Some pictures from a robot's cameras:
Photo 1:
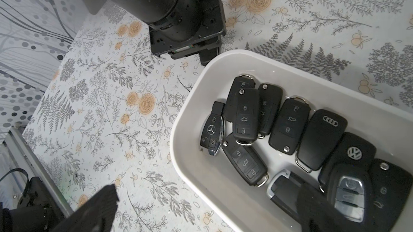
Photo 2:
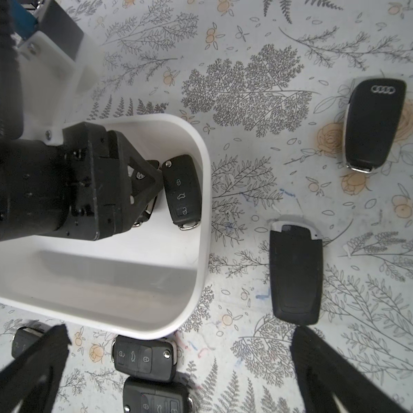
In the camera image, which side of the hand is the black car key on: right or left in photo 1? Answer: Right.
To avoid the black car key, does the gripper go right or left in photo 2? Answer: Right.
